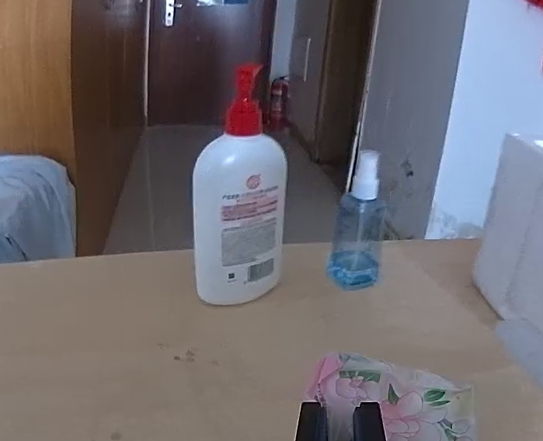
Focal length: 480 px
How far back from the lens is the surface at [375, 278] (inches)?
17.7 in.
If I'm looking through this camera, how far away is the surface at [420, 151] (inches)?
70.2 in.
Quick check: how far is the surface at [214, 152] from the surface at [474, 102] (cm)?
145.5 cm.
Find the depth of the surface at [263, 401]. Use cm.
30.9 cm.
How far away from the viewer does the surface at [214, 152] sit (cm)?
36.0 cm.
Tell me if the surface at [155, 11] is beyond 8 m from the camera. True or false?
False.
